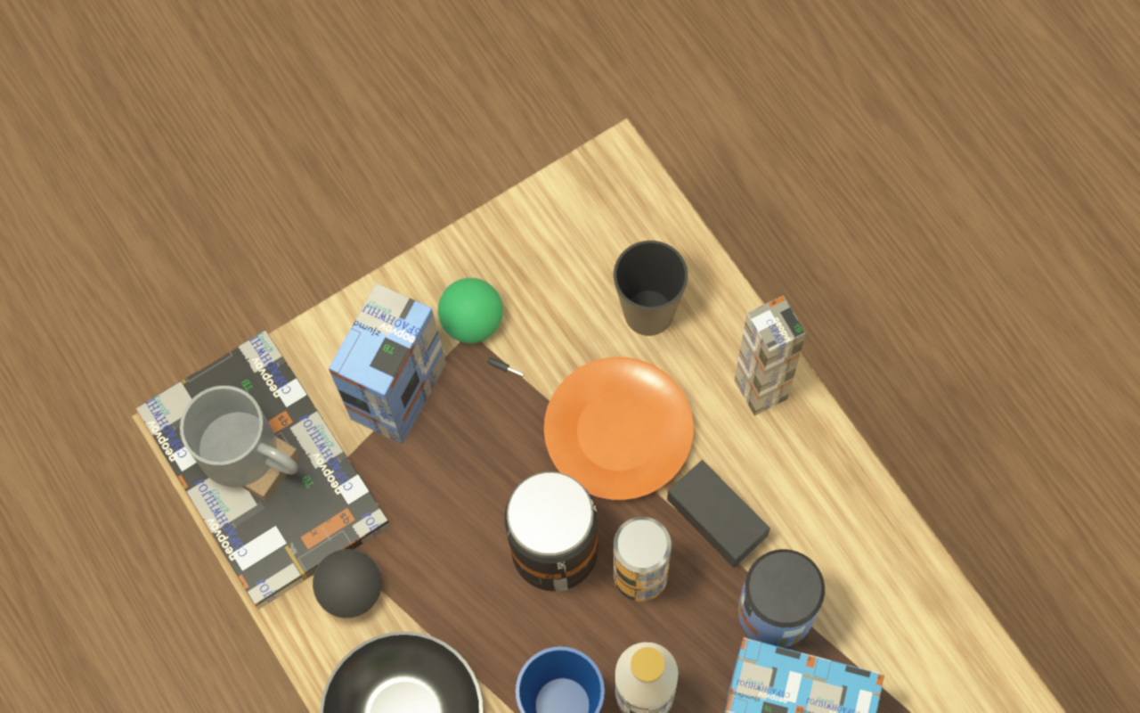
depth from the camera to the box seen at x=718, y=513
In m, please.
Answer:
approx. 1.84 m
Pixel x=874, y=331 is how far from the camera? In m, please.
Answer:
approx. 2.62 m
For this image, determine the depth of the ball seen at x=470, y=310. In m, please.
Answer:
approx. 1.89 m
